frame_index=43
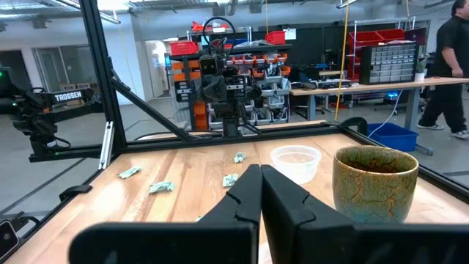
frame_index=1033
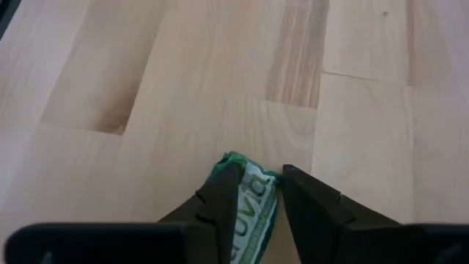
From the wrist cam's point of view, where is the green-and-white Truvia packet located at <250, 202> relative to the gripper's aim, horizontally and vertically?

Correction is 0.2 inches to the left and 0.1 inches down.

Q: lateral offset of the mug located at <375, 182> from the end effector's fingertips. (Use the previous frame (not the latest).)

Around 6.1 inches to the right.

